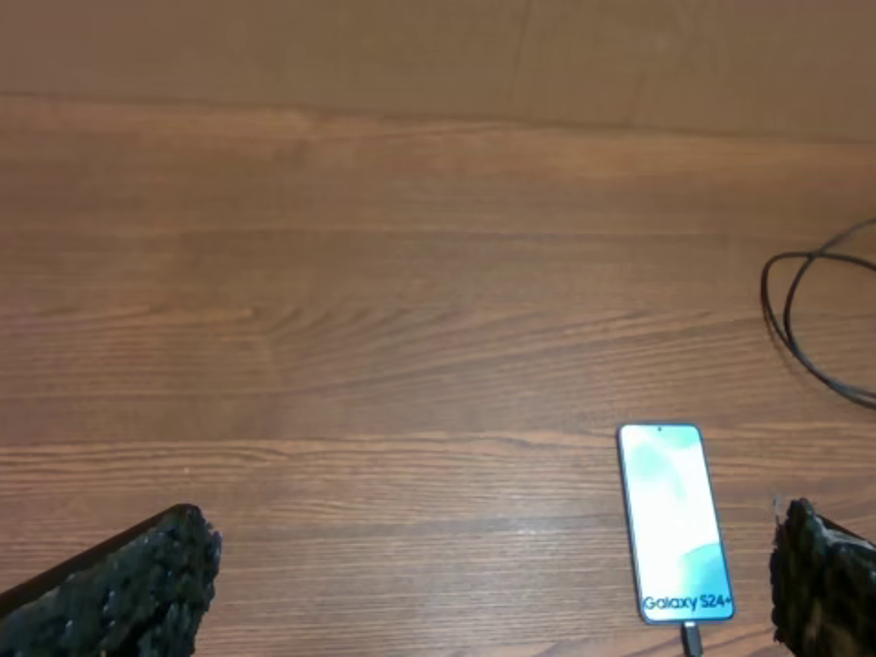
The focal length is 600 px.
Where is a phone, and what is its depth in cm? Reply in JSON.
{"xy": [676, 541], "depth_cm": 48.2}
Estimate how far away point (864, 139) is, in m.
0.762
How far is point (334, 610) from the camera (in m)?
0.428
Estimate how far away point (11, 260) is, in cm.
52.3
